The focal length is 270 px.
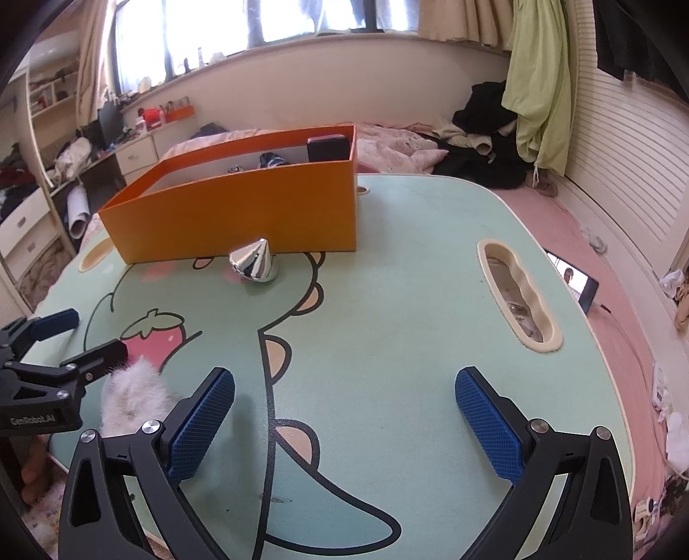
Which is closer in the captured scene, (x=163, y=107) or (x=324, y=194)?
(x=324, y=194)

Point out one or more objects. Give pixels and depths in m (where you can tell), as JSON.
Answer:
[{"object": "green cartoon lap table", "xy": [388, 302], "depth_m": 0.153}, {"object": "orange box", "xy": [241, 216], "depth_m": 0.166}, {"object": "shiny silver cone", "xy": [254, 263], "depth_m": 0.155}, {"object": "white fluffy pom-pom", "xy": [134, 396], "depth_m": 0.083}, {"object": "lit phone", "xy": [577, 280]}]

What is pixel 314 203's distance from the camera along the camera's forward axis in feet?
0.521

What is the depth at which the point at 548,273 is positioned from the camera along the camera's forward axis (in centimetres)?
16.1

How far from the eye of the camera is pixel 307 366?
0.126 meters

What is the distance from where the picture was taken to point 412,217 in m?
0.219

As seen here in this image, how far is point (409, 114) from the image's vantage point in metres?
1.111

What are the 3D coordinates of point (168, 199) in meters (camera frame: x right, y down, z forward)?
(-0.128, -0.068, 0.153)

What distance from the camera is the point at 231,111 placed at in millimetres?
1164

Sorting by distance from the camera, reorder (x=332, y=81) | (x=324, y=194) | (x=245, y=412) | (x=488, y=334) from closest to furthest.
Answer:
1. (x=245, y=412)
2. (x=488, y=334)
3. (x=324, y=194)
4. (x=332, y=81)

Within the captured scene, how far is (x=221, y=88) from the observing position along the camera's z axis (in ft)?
3.476

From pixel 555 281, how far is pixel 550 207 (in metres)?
0.787

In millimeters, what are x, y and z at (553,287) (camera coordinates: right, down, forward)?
(155, -5, 151)

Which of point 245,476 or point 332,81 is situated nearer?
point 245,476

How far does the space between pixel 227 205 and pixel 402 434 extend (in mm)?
168

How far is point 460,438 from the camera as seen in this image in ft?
0.308

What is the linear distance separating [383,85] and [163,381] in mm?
1448

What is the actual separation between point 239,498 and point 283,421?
0.042m
